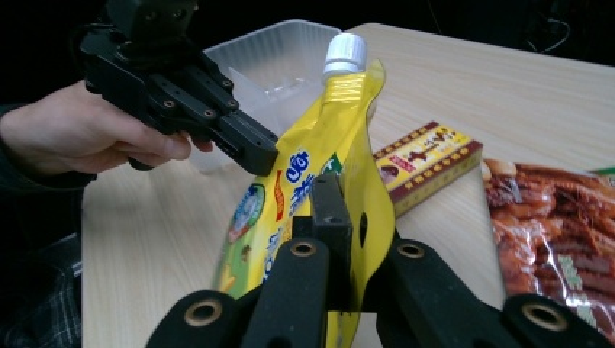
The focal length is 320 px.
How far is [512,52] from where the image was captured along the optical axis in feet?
1.470

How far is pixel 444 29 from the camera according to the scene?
1348mm

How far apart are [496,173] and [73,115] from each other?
0.323 metres

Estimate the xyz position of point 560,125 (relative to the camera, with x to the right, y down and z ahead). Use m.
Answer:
(0.252, -0.048, 0.311)

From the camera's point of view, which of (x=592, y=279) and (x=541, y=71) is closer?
(x=592, y=279)

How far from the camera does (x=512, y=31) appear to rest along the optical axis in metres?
1.184

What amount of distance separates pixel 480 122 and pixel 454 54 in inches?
7.63

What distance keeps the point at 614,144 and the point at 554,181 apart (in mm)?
90

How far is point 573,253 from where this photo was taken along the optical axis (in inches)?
7.92

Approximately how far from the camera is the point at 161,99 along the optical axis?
0.186 m

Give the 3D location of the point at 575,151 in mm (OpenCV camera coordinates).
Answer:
(240, -20, 280)

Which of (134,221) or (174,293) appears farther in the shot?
(134,221)

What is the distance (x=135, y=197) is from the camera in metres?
0.360

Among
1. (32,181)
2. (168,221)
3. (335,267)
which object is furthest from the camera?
(168,221)

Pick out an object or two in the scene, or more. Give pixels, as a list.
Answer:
- pouch (341, 145)

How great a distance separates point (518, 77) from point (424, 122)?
15.0 cm

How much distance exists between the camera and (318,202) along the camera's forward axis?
0.291 feet

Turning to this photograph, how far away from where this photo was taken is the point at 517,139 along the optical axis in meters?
0.306
